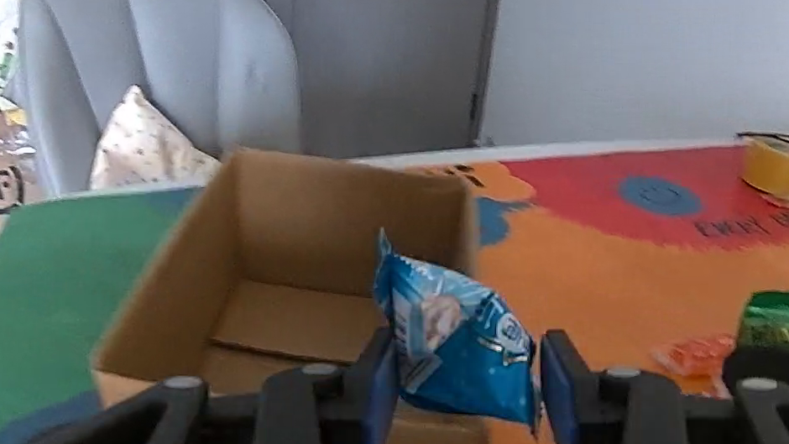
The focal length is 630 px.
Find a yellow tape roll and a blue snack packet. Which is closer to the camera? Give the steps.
Yellow tape roll: pixel (771, 168), depth ~ 69.4 cm
Blue snack packet: pixel (463, 349), depth ~ 13.9 cm
Comparison: 13.9 < 69.4
Answer: blue snack packet
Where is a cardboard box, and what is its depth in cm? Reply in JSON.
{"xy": [258, 285], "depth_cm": 41.1}
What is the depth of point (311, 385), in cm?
9.8
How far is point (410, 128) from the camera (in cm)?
228.4
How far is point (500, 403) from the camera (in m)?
0.13
